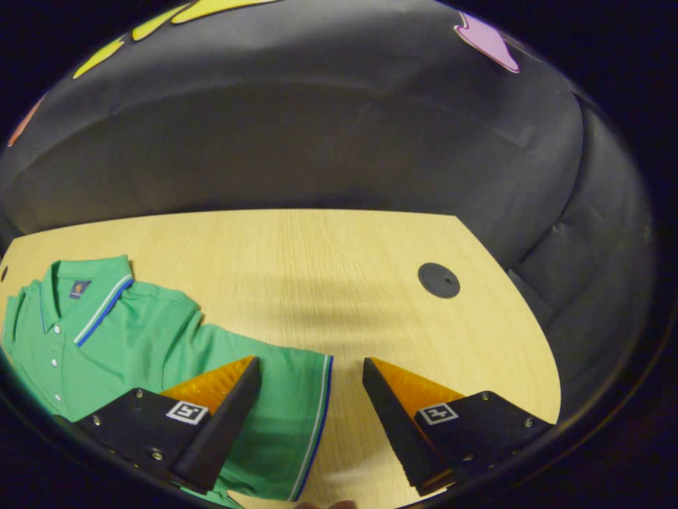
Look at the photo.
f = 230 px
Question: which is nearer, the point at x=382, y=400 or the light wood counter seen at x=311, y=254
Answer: The point at x=382, y=400.

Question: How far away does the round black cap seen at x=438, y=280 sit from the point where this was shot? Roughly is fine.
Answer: 22 cm.

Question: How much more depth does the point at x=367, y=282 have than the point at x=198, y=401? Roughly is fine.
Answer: 14 cm.

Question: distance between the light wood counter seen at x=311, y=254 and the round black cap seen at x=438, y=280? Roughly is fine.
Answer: 14 cm.

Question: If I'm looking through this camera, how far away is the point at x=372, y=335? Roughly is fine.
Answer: 16 cm.

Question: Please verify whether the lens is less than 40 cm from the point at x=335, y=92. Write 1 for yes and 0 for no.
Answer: 1

